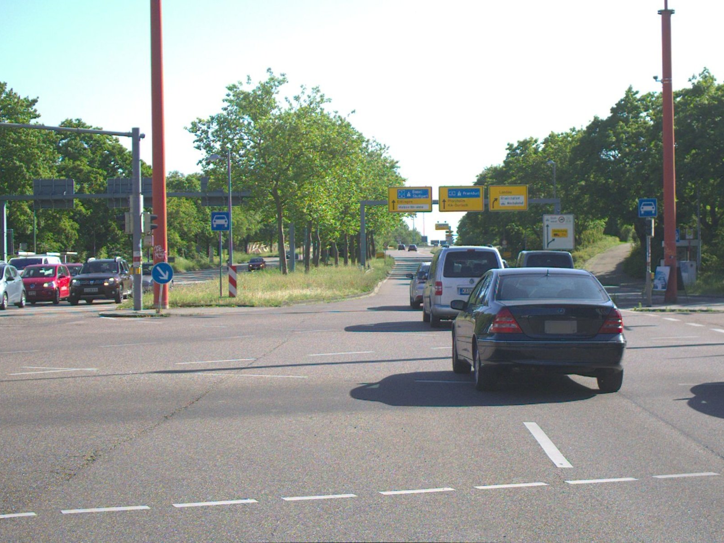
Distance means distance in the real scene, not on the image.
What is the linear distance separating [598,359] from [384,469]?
5597 mm

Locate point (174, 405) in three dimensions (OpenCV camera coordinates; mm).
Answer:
(-1957, 1396, 16240)

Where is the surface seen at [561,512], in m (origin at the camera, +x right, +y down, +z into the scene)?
(1.24, 1.49, 9.65)

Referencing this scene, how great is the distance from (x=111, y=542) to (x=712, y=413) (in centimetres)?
860

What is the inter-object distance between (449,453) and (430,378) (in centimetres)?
741

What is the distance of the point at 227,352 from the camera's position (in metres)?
25.0

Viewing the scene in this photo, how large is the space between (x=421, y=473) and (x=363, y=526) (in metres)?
2.09

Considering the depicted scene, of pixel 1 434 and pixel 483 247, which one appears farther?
pixel 483 247

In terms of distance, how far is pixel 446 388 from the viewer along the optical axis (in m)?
18.4

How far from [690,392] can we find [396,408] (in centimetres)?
394

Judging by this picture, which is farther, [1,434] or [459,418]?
[459,418]

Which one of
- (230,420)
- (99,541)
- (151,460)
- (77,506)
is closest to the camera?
(99,541)

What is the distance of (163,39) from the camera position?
47.5 meters

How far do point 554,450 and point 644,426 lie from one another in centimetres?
208

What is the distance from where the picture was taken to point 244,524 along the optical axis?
9.13 meters

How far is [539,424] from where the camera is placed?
47.6ft

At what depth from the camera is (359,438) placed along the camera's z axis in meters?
13.3

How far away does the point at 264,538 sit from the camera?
28.6 ft

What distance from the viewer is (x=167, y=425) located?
14340 mm

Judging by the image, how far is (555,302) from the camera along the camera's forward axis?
55.4ft

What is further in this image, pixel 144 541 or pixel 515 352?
pixel 515 352

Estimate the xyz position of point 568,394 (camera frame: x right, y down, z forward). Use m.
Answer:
(2.32, 1.38, 17.41)

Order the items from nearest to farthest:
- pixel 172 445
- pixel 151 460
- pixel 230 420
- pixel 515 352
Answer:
pixel 151 460
pixel 172 445
pixel 230 420
pixel 515 352
